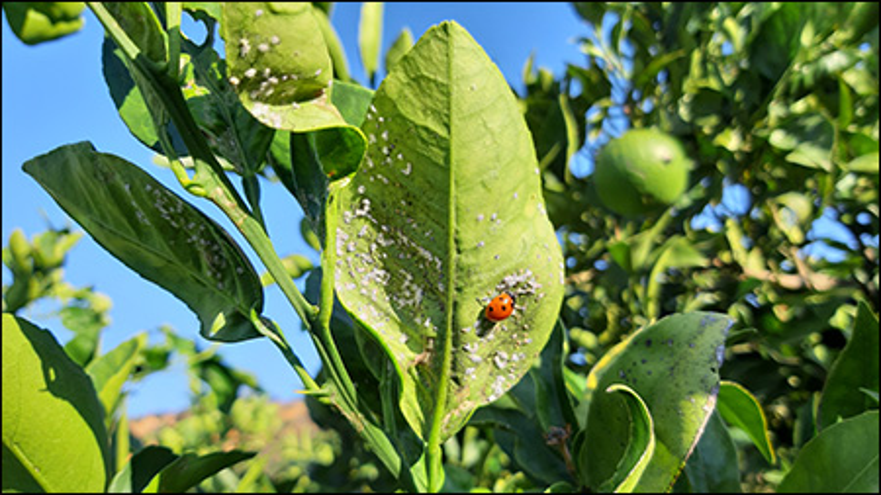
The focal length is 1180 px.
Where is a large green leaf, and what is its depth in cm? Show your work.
Pixel: (449, 233)
Edges: (437, 26), (457, 429)
Apparent size = sqrt((457 - 437)^2 + (429 - 26)^2) = 403 px
Actual size: about 9.7 cm
Depth = focal length * actual size / apparent size = 1180 * 9.7 / 403 = 28.4 cm
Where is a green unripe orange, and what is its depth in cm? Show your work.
Pixel: (641, 171)
Edges: (598, 188), (686, 157)
Apparent size = sqrt((686 - 598)^2 + (188 - 157)^2) = 93 px
Actual size: about 5.0 cm
Depth = focal length * actual size / apparent size = 1180 * 5.0 / 93 = 63.4 cm
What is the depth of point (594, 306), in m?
0.687
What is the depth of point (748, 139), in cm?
68.5
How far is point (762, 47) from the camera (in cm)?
66.2
